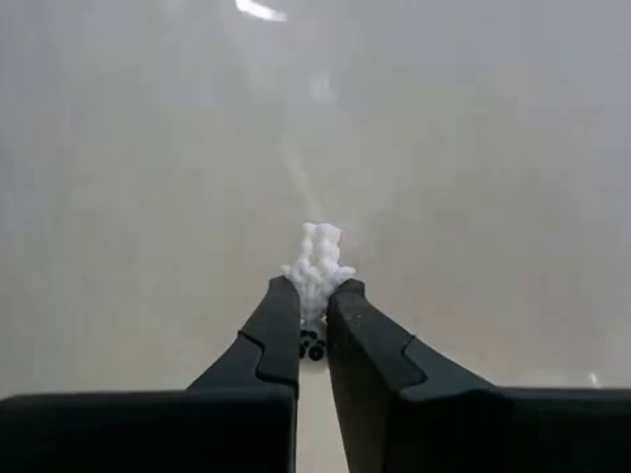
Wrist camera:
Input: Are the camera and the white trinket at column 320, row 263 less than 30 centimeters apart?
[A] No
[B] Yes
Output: [B] Yes
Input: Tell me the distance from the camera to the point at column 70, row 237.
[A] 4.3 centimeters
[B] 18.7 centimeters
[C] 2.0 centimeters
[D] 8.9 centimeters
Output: [B] 18.7 centimeters
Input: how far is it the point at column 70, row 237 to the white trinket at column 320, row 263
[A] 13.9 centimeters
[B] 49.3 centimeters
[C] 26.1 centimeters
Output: [A] 13.9 centimeters
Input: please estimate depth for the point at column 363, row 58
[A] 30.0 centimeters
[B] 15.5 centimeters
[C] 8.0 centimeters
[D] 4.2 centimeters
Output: [B] 15.5 centimeters
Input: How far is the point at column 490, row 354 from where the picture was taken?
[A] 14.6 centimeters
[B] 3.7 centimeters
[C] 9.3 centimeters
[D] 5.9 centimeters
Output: [A] 14.6 centimeters
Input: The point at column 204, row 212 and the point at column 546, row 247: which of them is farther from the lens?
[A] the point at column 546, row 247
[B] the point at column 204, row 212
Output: [B] the point at column 204, row 212
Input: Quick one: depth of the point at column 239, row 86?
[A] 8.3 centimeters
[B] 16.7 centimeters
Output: [B] 16.7 centimeters
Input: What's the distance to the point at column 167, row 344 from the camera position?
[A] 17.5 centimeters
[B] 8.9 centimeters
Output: [A] 17.5 centimeters
